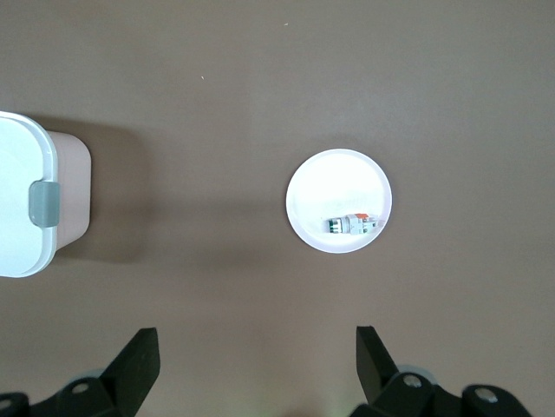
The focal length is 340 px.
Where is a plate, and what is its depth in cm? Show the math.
Location: (338, 182)
Endpoints: (286, 201), (391, 201)
Span in the image = 391 - 286 = 105 px
True span ≈ 18.5 cm
Depth = focal length · true span / span in the image = 340 · 18.5 / 105 = 59.9 cm
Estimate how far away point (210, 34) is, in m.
0.567
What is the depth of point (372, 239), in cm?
59.6
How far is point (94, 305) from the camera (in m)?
0.659
